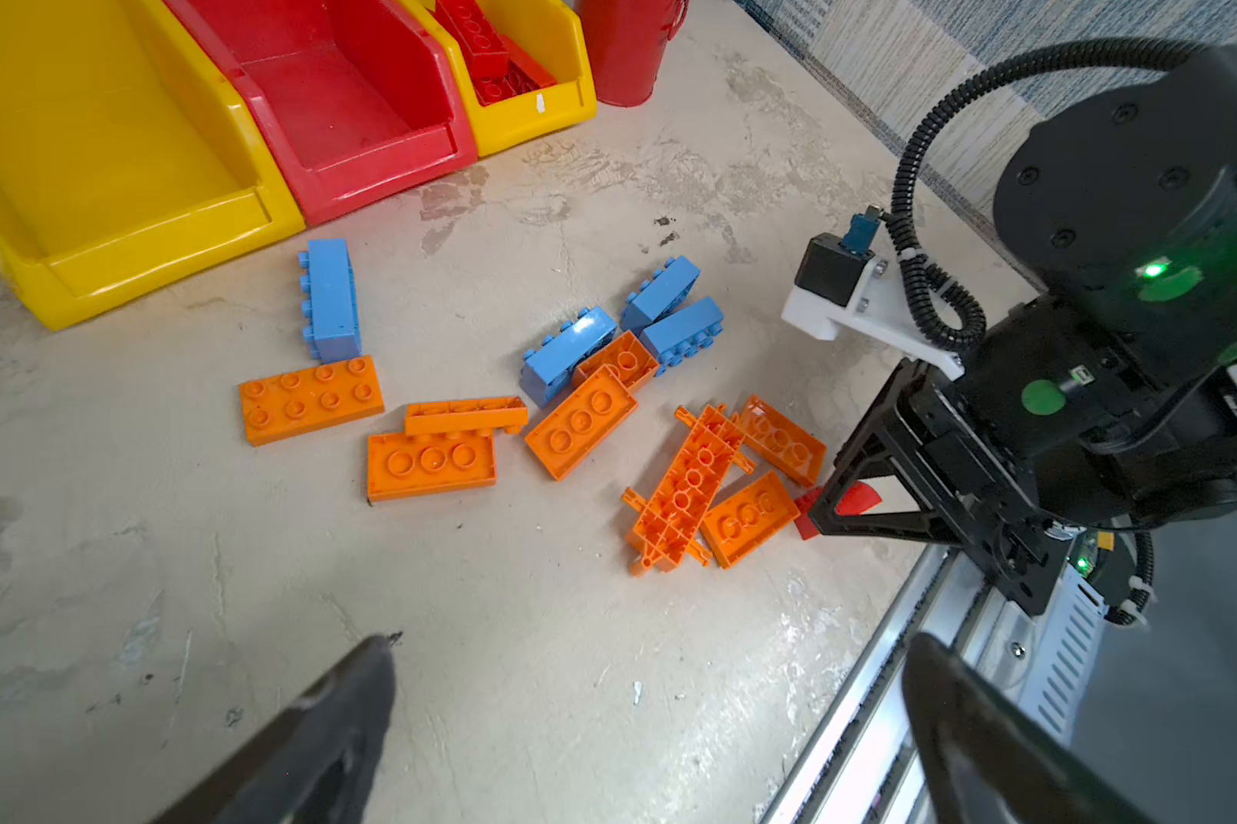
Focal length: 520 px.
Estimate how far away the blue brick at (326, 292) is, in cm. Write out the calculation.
Real size: about 6.8 cm
Endpoints: (320, 240), (335, 361)
Apparent size = sqrt((335 - 320)^2 + (361 - 240)^2) = 122 px
Depth = focal length * real size / apparent size = 520 * 6.8 / 122 = 29.0 cm
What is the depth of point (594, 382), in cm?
31.4
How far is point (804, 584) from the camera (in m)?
0.326
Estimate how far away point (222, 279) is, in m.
0.304
